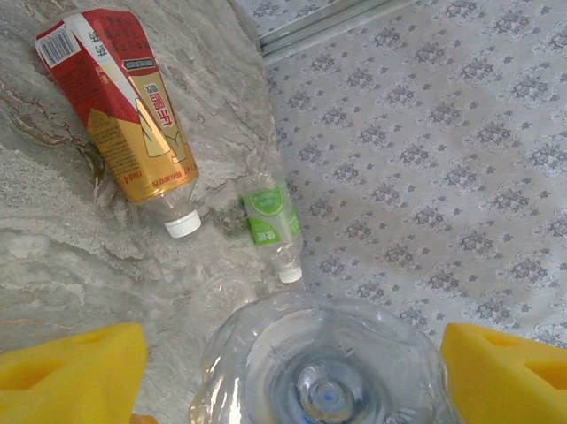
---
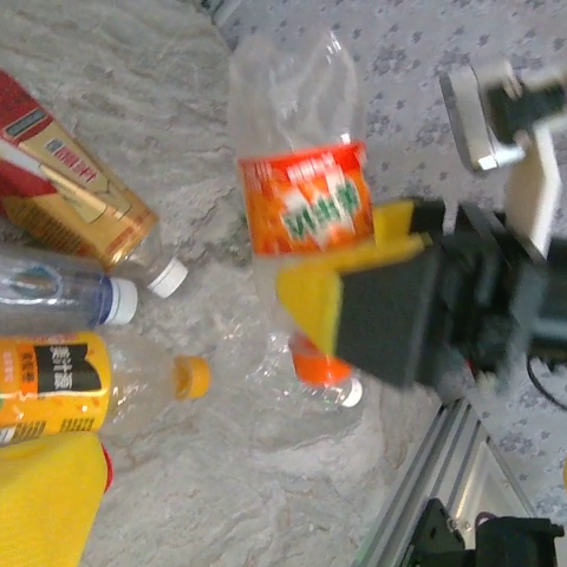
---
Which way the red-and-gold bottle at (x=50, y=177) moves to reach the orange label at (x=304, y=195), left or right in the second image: right.
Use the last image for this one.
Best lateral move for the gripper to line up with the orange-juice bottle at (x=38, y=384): left.
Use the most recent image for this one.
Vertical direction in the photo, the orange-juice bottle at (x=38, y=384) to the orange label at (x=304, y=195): up.
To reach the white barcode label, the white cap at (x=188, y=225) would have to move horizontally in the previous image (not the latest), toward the left.
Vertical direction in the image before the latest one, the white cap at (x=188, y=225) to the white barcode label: up.
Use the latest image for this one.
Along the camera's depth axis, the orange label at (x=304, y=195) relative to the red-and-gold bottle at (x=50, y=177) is closer.
